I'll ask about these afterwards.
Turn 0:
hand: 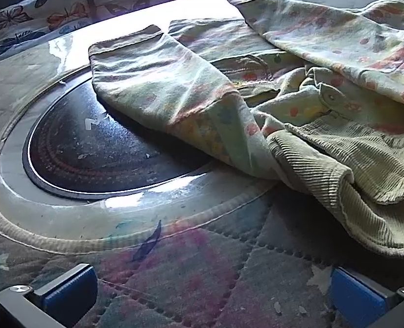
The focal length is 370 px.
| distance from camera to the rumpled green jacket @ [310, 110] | 25 cm. |
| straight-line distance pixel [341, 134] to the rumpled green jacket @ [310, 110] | 3 cm. |
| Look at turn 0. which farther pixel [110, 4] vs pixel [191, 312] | Pixel [110, 4]. |
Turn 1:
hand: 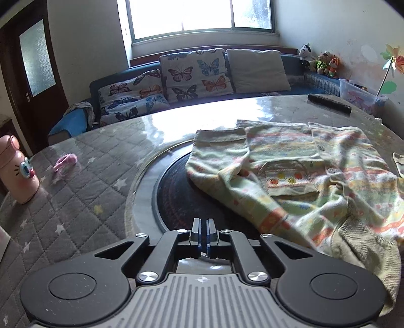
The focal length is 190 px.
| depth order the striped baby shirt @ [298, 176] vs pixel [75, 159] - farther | Pixel [75, 159]. |
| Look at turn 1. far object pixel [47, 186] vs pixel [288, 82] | Pixel [288, 82]. |
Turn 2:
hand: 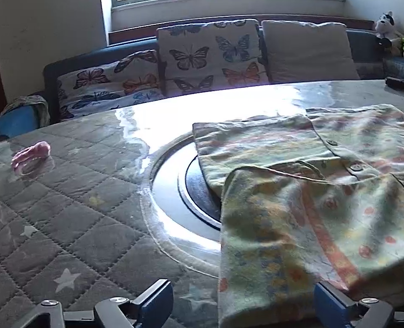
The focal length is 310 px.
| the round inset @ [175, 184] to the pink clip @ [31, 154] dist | 25 cm. |
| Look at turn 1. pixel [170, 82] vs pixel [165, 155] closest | Pixel [165, 155]. |
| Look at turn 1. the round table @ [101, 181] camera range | 30 cm. |
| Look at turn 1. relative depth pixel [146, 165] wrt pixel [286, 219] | 13 cm. |
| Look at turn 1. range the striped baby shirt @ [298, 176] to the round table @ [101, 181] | 33 cm. |
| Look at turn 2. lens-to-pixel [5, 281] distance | 22 cm. |
